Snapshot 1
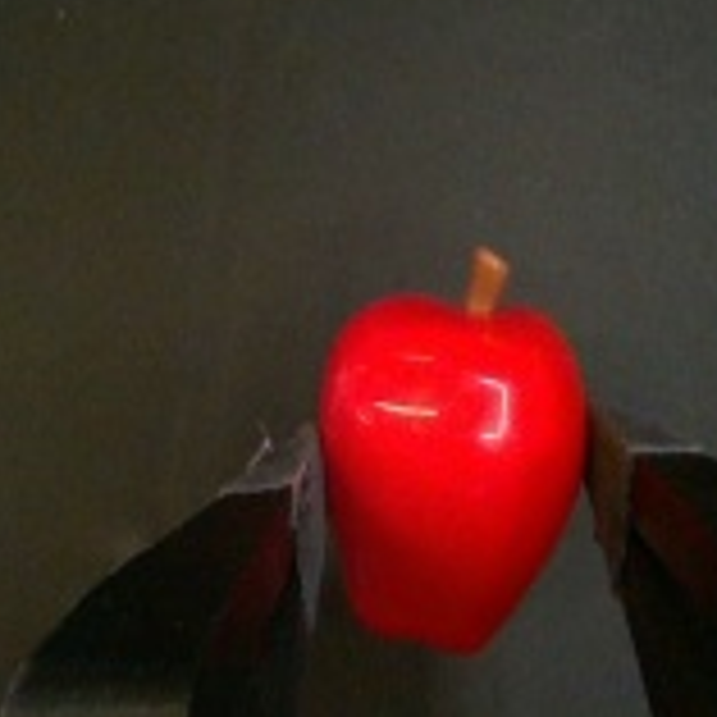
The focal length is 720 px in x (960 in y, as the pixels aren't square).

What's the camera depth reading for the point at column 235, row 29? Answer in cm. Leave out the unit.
27.7
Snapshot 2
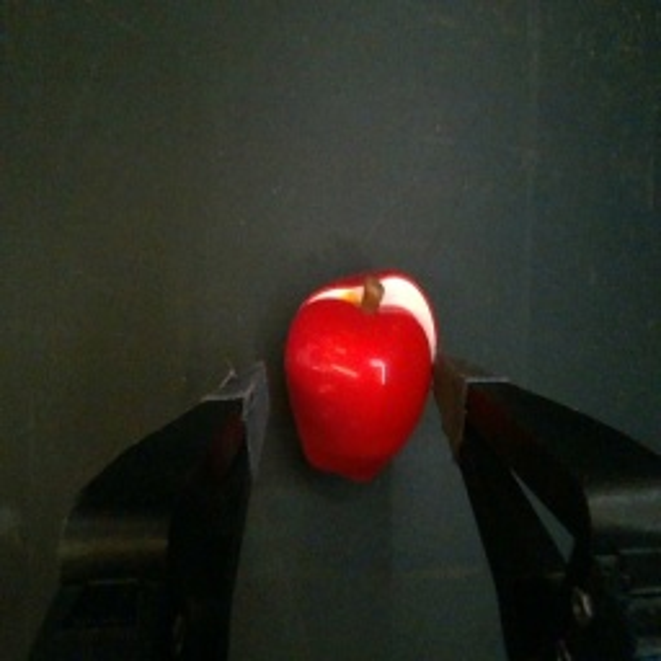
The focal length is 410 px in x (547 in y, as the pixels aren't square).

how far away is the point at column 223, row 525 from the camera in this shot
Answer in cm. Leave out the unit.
11.0
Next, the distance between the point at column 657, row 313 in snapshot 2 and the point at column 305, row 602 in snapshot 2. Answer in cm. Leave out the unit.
20.9
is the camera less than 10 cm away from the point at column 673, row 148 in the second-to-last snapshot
No.
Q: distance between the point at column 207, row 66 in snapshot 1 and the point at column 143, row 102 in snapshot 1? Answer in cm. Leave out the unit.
2.6
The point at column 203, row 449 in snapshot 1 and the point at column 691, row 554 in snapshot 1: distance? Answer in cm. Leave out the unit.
18.5
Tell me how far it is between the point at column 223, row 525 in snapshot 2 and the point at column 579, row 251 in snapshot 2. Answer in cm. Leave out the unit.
19.6
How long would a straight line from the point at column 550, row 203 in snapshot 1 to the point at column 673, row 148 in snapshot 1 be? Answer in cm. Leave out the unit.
4.7
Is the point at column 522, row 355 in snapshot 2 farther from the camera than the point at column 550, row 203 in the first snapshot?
No.
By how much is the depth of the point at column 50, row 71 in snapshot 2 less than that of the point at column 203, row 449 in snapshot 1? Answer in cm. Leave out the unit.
7.1
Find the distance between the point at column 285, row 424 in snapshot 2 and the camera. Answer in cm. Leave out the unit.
18.7
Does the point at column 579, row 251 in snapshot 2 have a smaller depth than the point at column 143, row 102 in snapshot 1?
Yes.
